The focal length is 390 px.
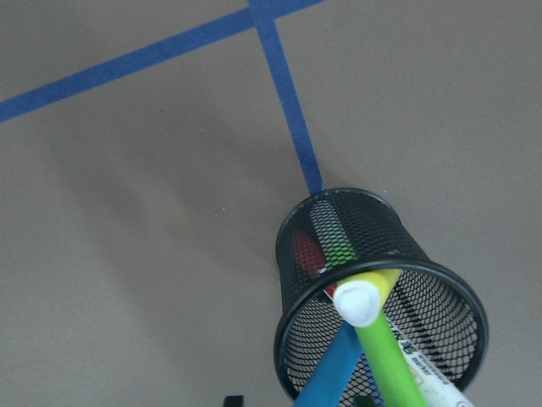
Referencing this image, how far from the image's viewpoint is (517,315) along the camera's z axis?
275mm

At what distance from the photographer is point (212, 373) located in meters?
0.29

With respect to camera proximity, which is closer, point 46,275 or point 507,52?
point 507,52

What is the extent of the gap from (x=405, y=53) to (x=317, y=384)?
0.565ft

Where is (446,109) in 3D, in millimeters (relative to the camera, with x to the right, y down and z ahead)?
(100, -54, 224)

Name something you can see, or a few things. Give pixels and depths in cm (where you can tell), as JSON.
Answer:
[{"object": "white-bodied marker", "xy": [434, 384], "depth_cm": 16.7}, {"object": "lime green pen", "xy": [387, 359], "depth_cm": 15.2}, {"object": "blue pen", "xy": [334, 378], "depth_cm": 15.2}, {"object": "yellow pen", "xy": [380, 284], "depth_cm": 14.7}, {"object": "black mesh cup", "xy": [373, 222]}]

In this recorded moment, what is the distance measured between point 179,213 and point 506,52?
8.20 inches

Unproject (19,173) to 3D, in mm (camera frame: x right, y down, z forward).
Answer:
(-151, -19, 236)

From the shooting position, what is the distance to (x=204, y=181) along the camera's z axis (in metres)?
0.24

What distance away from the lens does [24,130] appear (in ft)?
0.74

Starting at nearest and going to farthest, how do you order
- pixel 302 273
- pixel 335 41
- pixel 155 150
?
1. pixel 302 273
2. pixel 335 41
3. pixel 155 150

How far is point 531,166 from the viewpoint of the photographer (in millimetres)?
236

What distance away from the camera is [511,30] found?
0.686 feet

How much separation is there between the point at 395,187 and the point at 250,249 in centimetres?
9.9

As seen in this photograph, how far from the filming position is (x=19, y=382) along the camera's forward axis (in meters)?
0.29

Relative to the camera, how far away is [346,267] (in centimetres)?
15.6

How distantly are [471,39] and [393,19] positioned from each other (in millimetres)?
44

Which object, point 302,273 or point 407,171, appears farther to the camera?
point 407,171
